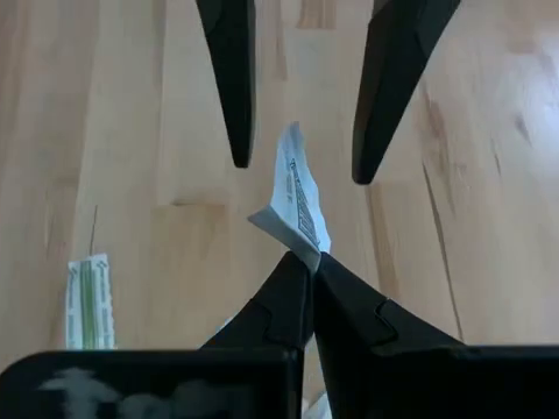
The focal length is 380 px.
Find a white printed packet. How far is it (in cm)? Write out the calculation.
Pixel: (90, 329)
Edge pixels: (66, 301), (111, 301)
Apparent span = 111 - 66 = 45 px
Physical span ~ 2.3 cm
Depth = focal length * physical span / apparent span = 380 * 2.3 / 45 = 19.4 cm
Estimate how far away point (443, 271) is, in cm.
23.1
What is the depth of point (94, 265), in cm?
21.0
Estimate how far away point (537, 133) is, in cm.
27.6
